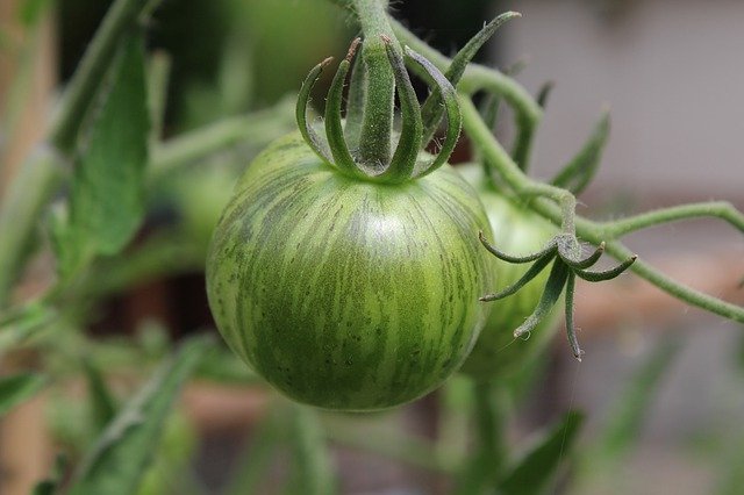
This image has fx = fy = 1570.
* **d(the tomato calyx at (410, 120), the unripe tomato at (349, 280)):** 1.1 inches
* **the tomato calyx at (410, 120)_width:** 1.0 inches
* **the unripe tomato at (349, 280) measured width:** 1.8 inches
